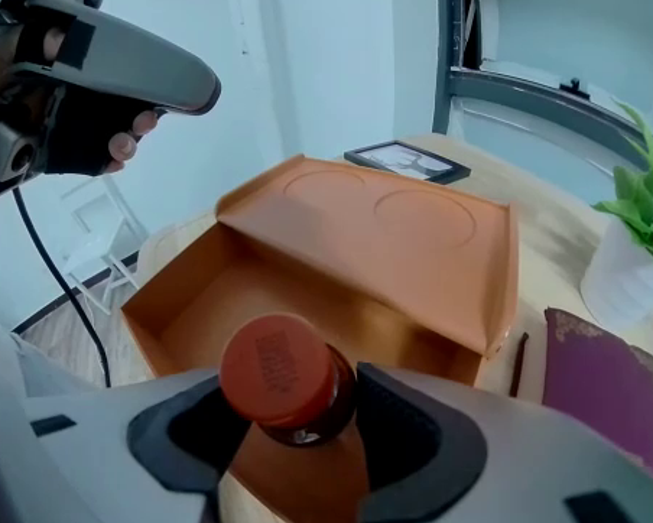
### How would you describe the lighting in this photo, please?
Bright and fairly even.

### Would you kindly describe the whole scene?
A gripper holds a dark bottle with a reddish-orange cap over an open orange box on a light wooden table. A framed picture, a purple item with a decorated edge and a green plant in a white pot are also on the table. Another handheld device is at the upper left, with a white chair and pale walls in the background.

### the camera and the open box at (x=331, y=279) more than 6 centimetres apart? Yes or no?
yes

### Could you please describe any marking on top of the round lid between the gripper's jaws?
The lid has a dark, square printed code on it.

